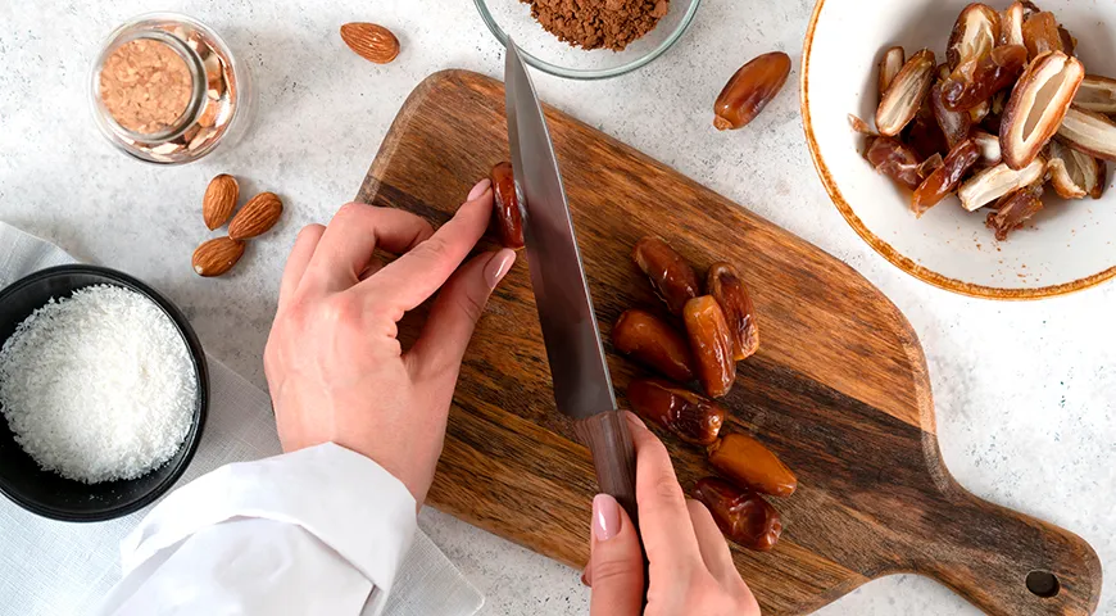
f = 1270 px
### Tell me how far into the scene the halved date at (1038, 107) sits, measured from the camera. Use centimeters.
About 49.3 centimeters.

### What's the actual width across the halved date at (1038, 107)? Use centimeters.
My estimate is 2.2 centimeters.

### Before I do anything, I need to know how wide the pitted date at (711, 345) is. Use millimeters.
Looks like 17 millimeters.

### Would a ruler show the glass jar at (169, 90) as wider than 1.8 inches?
Yes

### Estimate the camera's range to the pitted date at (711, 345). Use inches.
Estimated at 21.4 inches.

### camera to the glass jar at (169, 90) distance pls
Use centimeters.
It's about 56.8 centimeters away.

